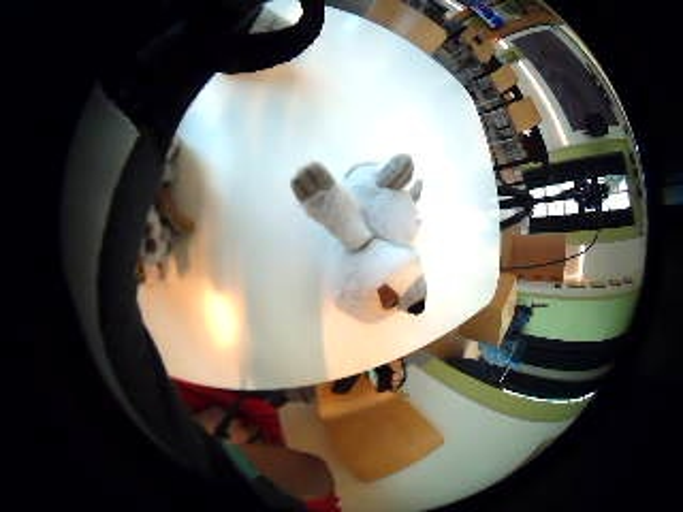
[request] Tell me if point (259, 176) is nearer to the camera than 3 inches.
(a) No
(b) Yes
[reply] a
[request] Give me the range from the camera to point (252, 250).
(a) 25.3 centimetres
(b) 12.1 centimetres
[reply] b
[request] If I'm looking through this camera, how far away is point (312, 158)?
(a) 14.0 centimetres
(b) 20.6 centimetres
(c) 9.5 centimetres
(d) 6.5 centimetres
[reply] a
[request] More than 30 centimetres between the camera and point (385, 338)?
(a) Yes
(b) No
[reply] b
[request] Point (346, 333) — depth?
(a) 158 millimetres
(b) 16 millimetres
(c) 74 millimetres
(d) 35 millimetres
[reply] a
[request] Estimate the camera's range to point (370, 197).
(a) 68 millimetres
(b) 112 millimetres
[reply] b
